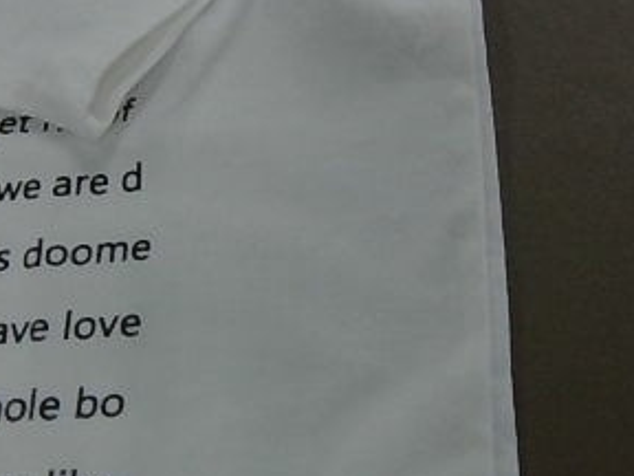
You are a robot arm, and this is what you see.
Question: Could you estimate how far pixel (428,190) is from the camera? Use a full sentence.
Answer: Pixel (428,190) sits 28.4 centimeters from the camera.

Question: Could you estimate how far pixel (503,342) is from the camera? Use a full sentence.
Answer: Pixel (503,342) sits 26.4 centimeters from the camera.

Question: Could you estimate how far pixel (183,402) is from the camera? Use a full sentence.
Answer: Pixel (183,402) sits 27.9 centimeters from the camera.

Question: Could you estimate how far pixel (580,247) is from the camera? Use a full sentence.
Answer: Pixel (580,247) sits 26.9 centimeters from the camera.

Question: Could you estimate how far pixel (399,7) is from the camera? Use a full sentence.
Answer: Pixel (399,7) sits 30.5 centimeters from the camera.

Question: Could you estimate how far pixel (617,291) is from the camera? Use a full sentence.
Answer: Pixel (617,291) sits 26.3 centimeters from the camera.

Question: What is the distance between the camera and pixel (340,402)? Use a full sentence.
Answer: Pixel (340,402) has a depth from the camera of 26.8 centimeters.

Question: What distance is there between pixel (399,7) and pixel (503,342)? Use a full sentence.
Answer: The vector from pixel (399,7) to pixel (503,342) has a length of 10.8 centimeters.

